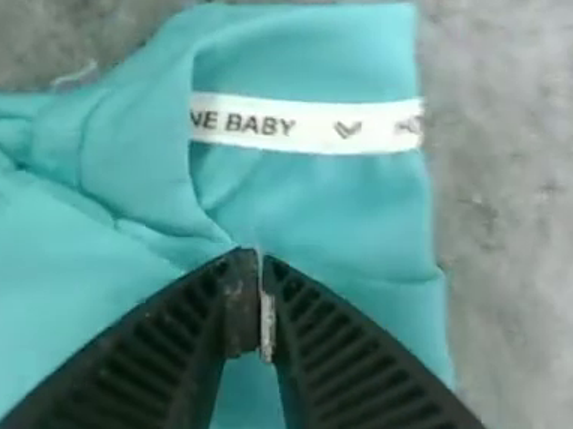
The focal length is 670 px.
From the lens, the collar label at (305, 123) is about 12.9 centimetres away.
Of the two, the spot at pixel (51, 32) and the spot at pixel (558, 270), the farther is the spot at pixel (558, 270).
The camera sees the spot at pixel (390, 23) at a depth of 12.7 centimetres.
